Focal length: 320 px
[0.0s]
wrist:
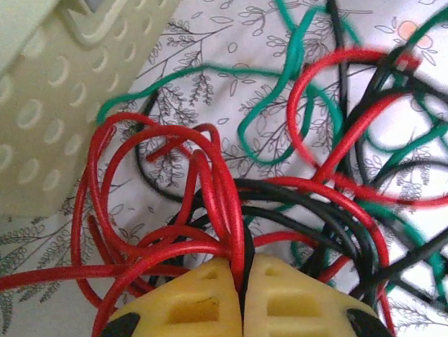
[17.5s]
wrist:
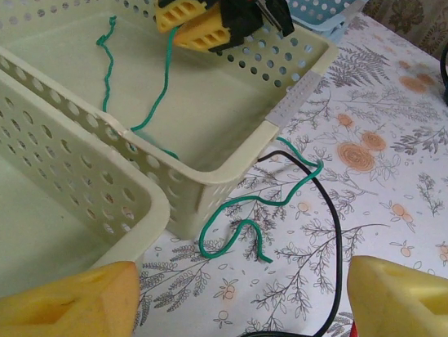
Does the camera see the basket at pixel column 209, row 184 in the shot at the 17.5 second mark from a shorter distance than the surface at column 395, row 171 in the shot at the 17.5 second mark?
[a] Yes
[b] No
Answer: a
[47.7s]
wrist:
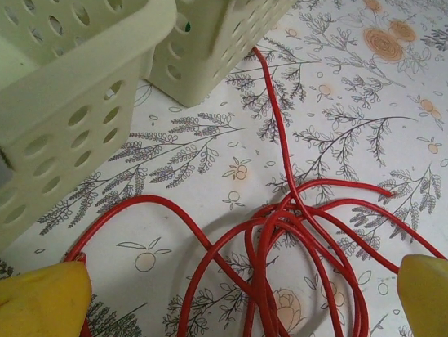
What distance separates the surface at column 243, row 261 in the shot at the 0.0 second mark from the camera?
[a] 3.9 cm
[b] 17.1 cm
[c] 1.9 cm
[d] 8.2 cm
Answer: d
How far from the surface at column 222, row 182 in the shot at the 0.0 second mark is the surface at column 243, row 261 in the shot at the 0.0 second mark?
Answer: 2.1 cm.
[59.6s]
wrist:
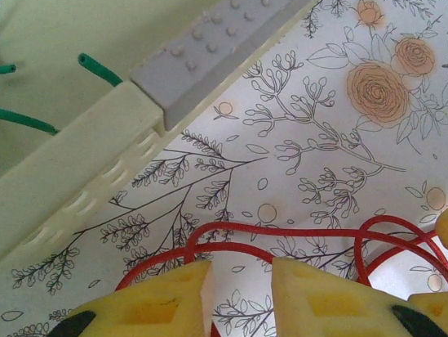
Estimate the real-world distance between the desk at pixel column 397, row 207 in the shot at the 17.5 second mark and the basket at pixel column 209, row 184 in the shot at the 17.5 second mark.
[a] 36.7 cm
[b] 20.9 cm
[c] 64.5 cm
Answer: b
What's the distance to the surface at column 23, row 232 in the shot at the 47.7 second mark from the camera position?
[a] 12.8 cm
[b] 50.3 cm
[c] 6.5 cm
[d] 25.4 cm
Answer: a
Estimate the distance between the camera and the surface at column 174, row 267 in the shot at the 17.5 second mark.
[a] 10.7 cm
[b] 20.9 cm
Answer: b
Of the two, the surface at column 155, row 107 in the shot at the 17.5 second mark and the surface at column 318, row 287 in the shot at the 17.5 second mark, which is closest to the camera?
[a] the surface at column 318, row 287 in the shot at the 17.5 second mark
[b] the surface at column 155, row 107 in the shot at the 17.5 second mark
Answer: a
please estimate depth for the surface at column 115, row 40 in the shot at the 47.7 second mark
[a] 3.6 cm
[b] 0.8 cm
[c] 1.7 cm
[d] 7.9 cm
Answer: d
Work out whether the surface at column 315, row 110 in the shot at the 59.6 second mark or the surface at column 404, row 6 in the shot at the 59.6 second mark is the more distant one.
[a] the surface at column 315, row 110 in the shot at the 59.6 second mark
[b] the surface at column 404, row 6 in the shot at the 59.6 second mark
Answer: b
